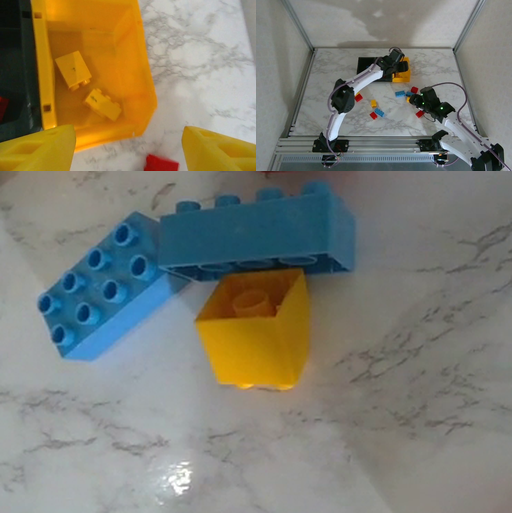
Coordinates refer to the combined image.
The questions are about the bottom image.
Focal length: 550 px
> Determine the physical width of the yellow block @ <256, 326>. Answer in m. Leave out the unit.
0.041
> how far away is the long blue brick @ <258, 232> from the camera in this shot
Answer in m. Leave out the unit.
0.178
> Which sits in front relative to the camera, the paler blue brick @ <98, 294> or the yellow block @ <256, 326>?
yellow block
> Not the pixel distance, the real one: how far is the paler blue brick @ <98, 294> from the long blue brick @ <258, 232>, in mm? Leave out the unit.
79
